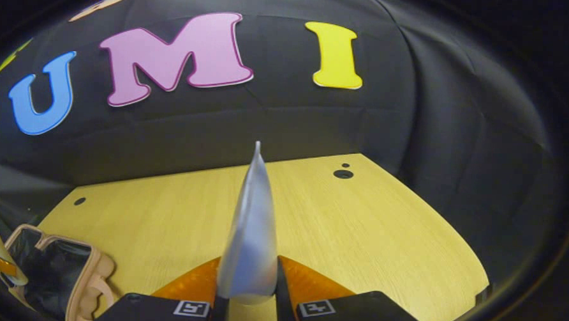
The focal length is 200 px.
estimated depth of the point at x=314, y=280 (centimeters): 9.6
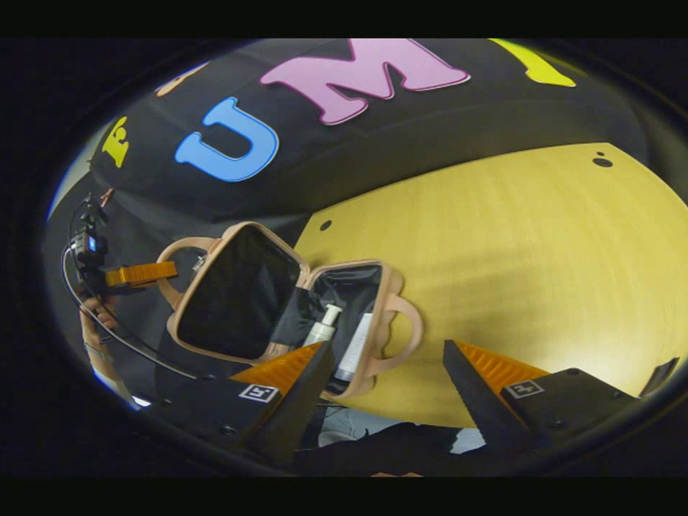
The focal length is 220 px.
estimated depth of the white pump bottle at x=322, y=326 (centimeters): 43.1
